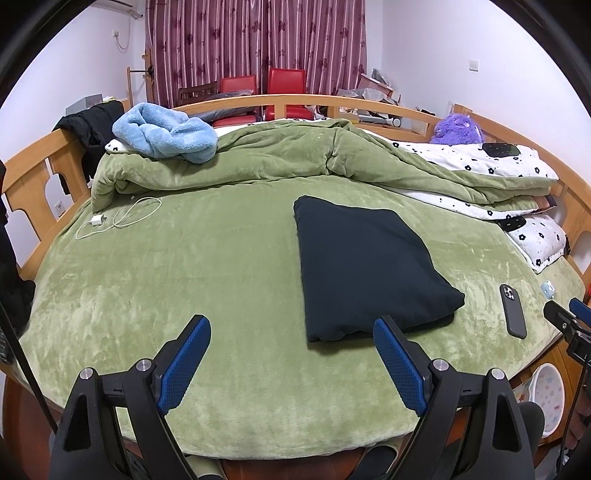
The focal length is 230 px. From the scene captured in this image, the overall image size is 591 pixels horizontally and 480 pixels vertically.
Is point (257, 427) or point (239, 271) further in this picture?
point (239, 271)

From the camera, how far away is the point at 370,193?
2.183ft

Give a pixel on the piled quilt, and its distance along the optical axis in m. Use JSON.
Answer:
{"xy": [258, 163], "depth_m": 0.694}

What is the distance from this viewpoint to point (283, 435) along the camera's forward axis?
0.22 metres

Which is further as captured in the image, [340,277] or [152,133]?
[152,133]

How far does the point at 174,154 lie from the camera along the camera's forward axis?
0.64 metres

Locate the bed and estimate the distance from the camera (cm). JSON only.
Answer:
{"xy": [229, 281], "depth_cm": 40.7}

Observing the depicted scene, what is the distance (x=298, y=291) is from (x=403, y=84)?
231.0 centimetres

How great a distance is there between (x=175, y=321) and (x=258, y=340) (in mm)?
149

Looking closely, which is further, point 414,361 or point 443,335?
point 443,335

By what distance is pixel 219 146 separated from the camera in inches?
28.17

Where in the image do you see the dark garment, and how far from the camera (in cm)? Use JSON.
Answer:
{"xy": [369, 266], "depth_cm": 33.7}

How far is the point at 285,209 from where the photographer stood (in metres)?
0.58

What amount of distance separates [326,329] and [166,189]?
0.68 metres

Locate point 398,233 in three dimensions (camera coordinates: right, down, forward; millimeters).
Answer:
(215, -48, 423)

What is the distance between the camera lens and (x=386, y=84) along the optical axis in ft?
5.21

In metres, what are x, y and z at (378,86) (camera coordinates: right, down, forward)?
(0.829, -1.634, 1.604)

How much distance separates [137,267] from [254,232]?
286mm

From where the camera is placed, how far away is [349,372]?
0.28 metres

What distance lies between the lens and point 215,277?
1.350ft
